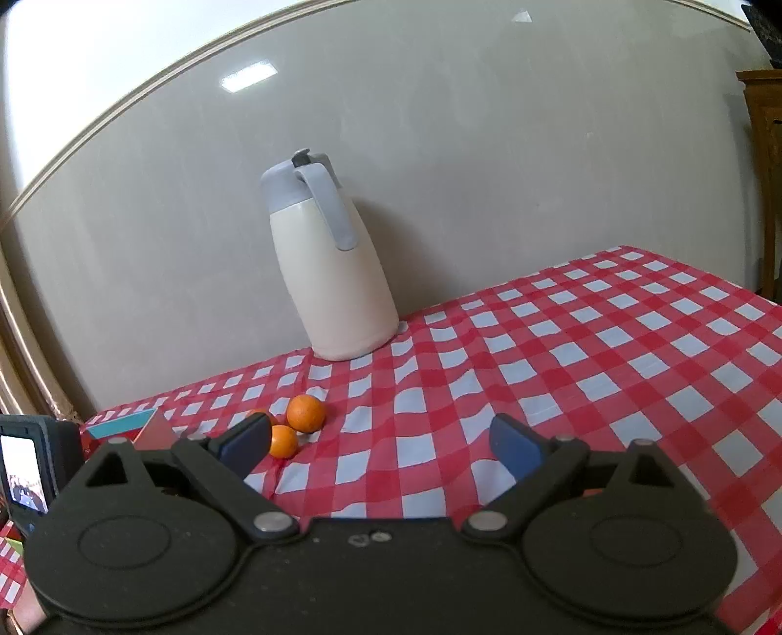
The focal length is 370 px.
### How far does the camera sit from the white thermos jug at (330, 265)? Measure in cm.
42.8 centimeters

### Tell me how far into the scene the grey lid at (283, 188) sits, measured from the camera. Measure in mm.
402 millimeters

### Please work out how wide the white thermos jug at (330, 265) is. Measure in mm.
120 millimeters

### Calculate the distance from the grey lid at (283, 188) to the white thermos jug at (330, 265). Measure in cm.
11.1 centimeters

